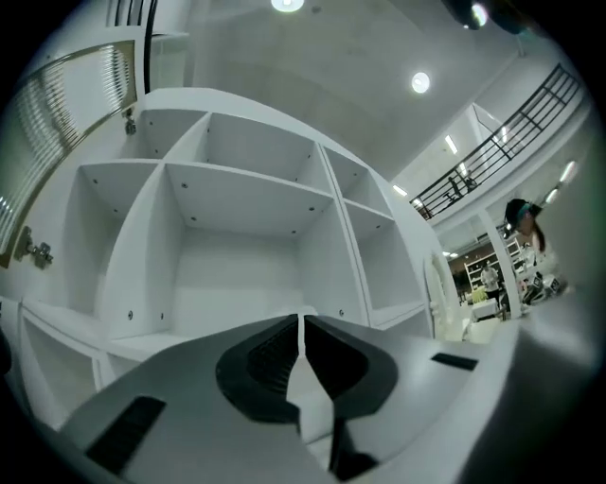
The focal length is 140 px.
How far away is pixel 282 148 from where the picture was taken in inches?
20.37

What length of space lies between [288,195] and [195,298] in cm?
37.1

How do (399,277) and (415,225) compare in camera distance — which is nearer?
(399,277)

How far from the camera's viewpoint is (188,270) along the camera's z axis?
1.125 feet

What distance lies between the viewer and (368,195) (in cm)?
60.5

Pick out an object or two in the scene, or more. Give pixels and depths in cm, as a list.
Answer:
- shelves (238, 218): 39.5 cm

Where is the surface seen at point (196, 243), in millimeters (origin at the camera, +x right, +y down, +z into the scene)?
(-329, 2, 384)

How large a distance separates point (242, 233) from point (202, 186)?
222mm

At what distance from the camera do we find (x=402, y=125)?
2869 millimetres

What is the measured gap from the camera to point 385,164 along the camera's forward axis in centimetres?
443.9

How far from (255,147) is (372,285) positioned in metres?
0.736

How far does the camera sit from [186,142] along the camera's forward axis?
25.5 centimetres

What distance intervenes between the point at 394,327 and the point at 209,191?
722 mm

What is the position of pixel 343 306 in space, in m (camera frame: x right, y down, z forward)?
(0.087, 0.138, 0.286)

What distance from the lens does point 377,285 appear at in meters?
0.520

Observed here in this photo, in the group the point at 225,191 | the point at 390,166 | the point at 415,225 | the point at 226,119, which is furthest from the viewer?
the point at 390,166

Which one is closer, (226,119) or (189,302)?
(189,302)

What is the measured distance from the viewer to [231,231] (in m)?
0.448
